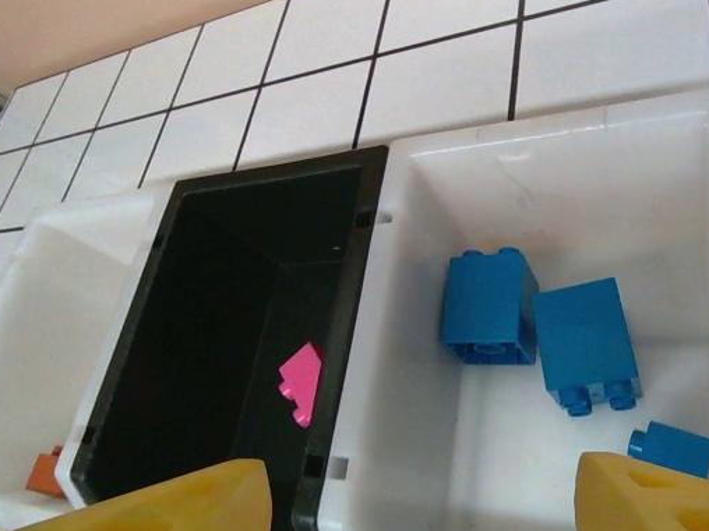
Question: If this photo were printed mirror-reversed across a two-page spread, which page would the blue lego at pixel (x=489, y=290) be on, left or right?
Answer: left

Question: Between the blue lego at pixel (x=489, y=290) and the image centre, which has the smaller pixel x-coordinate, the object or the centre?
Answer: the centre

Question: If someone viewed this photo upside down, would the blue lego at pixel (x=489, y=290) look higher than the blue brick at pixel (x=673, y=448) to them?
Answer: no

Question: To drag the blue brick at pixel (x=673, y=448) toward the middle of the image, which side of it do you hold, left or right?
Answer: left

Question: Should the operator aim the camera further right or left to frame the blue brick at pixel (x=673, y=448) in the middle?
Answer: right

